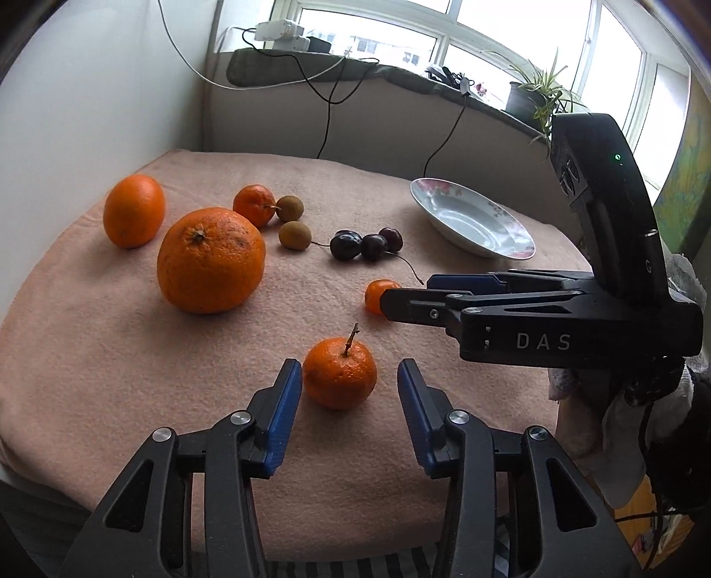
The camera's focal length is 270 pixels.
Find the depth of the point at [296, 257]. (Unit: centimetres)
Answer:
21.6 cm
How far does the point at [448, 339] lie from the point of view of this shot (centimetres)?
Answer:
18.7 cm
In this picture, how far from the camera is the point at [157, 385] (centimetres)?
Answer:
11.6 cm
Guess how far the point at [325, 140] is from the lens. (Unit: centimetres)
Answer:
48.2 cm
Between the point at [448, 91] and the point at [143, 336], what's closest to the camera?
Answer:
the point at [143, 336]
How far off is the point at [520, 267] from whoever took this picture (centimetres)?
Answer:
30.0 cm
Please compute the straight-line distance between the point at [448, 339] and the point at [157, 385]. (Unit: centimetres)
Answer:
19.1 cm
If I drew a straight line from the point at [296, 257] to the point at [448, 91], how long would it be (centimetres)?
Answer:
50.4 cm
